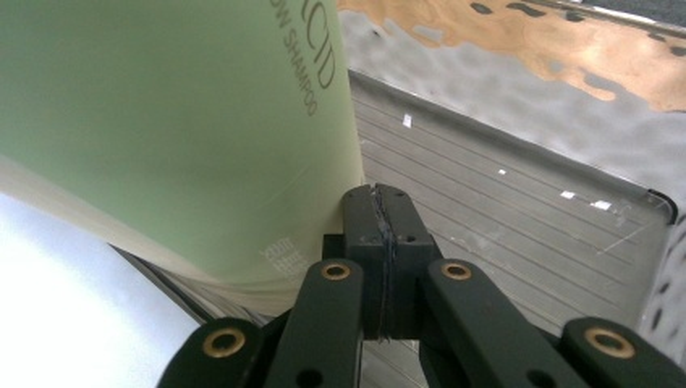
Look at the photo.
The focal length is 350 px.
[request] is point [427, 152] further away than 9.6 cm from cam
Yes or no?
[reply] yes
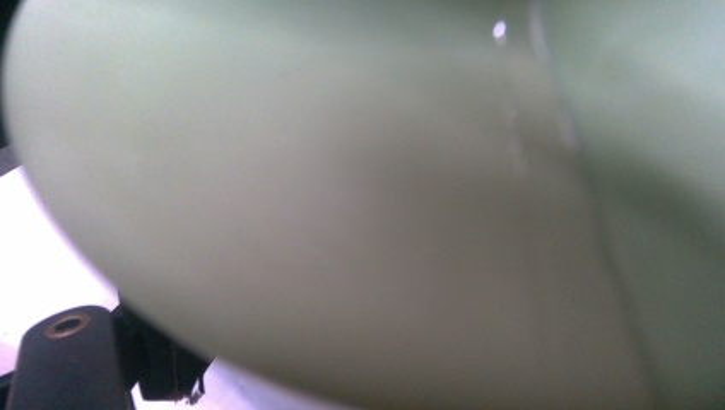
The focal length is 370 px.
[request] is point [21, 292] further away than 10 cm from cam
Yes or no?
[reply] yes
